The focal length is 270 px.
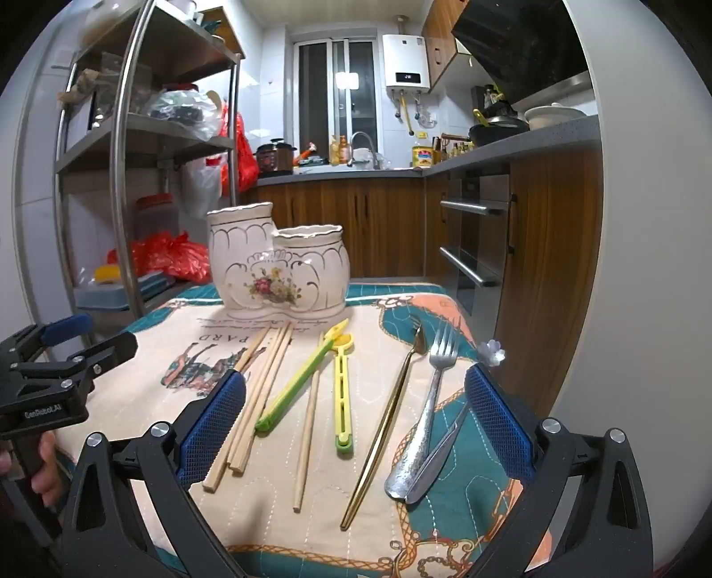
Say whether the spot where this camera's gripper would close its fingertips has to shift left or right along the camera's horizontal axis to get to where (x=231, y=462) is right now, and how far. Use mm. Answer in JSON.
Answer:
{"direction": "left", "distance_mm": 73}

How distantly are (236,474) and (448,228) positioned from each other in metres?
1.217

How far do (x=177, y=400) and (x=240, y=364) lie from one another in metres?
0.069

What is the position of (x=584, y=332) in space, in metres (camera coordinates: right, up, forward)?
(0.266, -0.045, 0.236)

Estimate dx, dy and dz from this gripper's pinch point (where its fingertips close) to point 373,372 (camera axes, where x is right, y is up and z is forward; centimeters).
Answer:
(1.2, -2.6, 8.3)

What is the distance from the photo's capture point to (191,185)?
36.09 inches

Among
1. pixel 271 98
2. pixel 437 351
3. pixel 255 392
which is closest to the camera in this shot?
pixel 255 392

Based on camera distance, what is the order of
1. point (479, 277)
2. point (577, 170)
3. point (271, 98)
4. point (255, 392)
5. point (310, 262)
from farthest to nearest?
point (271, 98), point (479, 277), point (577, 170), point (310, 262), point (255, 392)

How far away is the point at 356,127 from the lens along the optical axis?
6.647 ft

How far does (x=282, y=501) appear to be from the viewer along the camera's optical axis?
0.347 ft

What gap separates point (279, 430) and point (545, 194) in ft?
1.918

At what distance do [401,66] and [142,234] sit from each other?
2.078 m

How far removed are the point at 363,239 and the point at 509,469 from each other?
66.21 inches

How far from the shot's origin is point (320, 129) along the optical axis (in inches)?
80.27

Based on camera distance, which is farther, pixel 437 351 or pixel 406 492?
pixel 437 351

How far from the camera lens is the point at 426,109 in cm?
179.5

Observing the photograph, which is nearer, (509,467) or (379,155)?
(509,467)

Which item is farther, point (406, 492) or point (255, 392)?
point (255, 392)

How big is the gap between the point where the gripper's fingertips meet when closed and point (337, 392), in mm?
64

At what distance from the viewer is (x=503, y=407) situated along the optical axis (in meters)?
0.076

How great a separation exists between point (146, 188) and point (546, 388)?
4.531ft

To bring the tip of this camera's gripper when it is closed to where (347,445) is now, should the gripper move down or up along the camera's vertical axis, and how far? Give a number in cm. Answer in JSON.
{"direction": "down", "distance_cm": 4.9}

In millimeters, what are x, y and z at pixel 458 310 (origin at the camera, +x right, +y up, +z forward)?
(125, -20, 322)

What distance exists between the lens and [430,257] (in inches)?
61.72

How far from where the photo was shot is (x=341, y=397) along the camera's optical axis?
0.595 feet

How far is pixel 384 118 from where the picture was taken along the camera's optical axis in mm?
1887

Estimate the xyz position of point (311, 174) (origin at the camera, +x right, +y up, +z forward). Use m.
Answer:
(-0.276, 0.735, 1.548)
